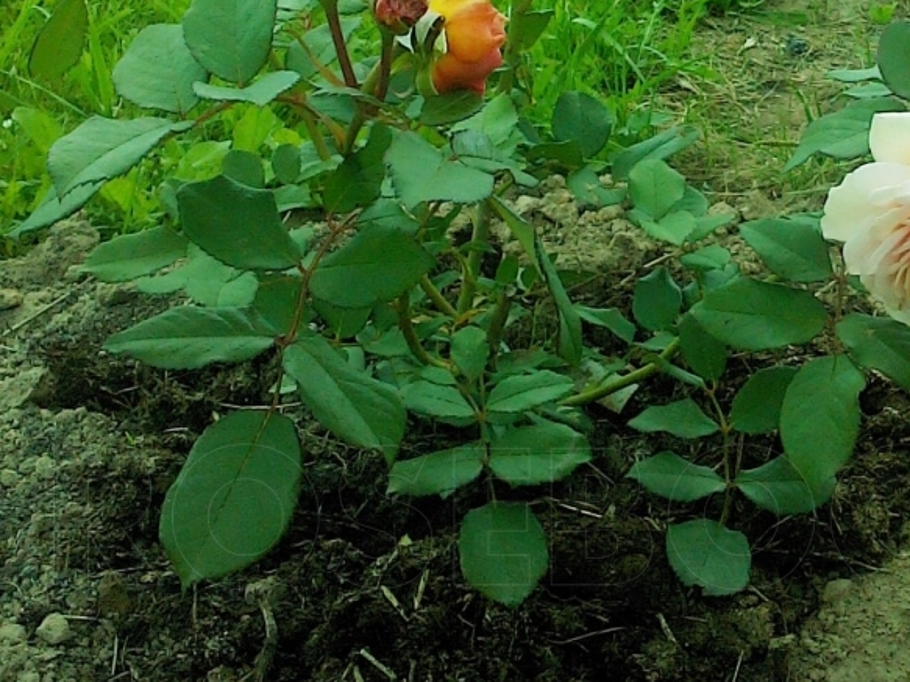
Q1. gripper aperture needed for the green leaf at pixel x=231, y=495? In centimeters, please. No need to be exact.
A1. Measured across, the green leaf at pixel x=231, y=495 comes to 4 centimeters.

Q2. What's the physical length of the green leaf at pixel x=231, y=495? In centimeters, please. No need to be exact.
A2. The real-world length of the green leaf at pixel x=231, y=495 comes to approximately 6 centimeters.

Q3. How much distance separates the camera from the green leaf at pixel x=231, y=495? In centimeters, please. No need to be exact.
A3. The green leaf at pixel x=231, y=495 appears at a camera distance of 81 centimeters.

